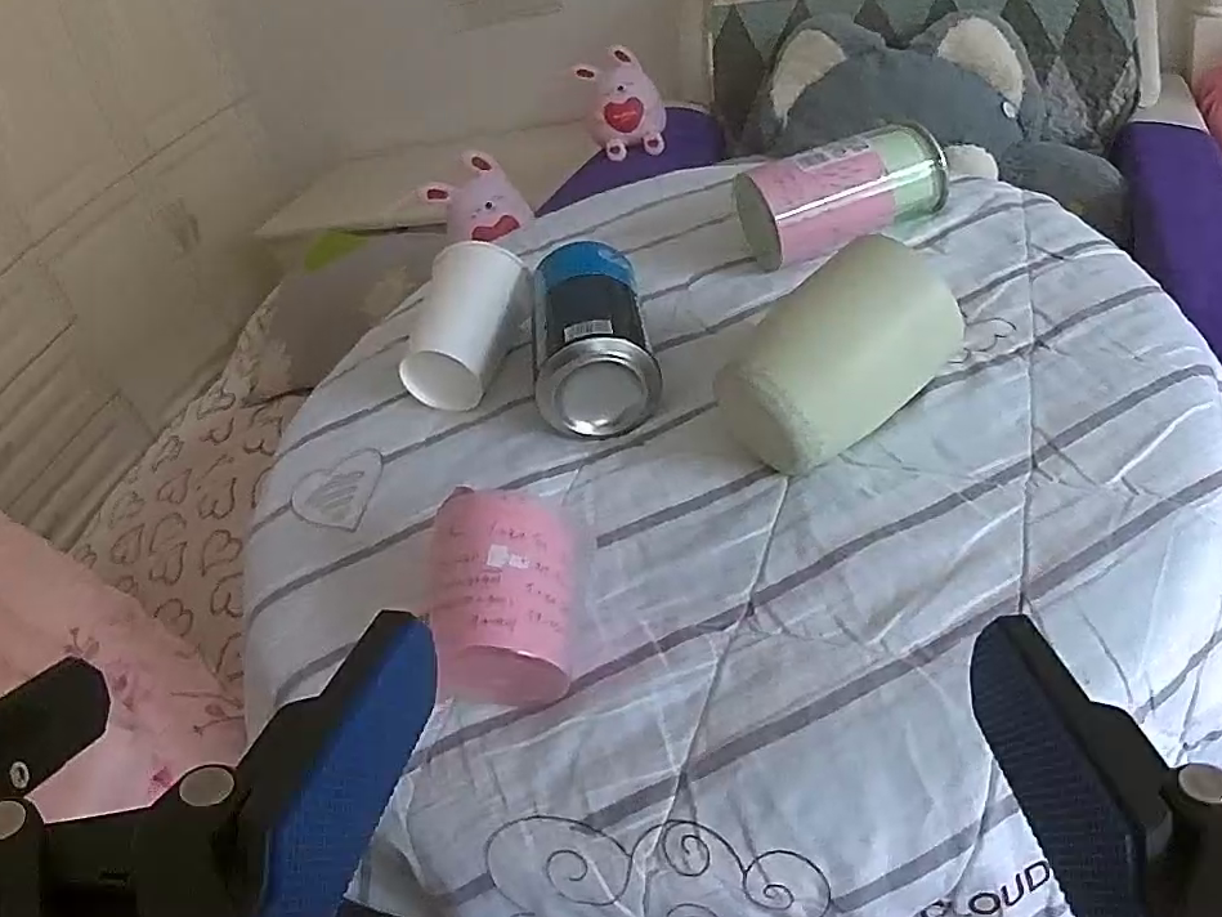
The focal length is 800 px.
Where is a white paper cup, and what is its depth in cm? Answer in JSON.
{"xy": [460, 340], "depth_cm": 43.3}
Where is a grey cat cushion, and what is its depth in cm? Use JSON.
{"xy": [908, 89], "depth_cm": 95.8}
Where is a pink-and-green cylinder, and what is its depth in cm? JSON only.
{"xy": [840, 192], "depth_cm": 47.3}
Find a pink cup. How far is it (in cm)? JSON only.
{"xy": [509, 594], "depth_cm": 27.7}
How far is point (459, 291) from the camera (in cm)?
44.9
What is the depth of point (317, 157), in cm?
193.2
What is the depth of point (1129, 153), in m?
0.864
